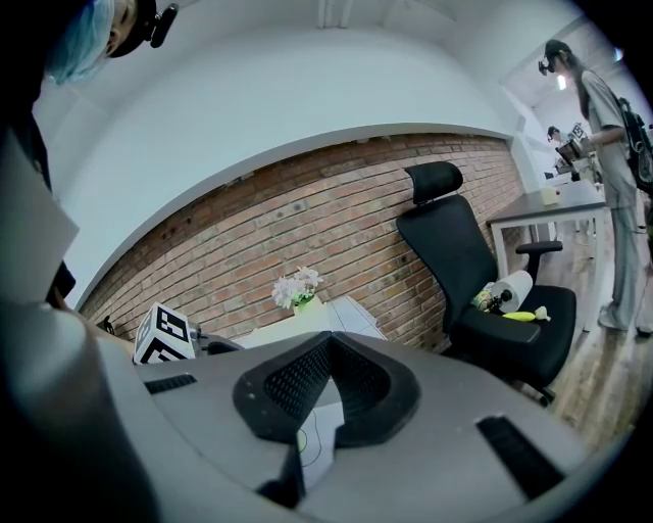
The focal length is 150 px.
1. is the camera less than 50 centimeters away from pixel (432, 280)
No.
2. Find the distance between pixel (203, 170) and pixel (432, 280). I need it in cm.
About 123.6 centimeters.
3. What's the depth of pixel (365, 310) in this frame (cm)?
About 71.6 centimeters.
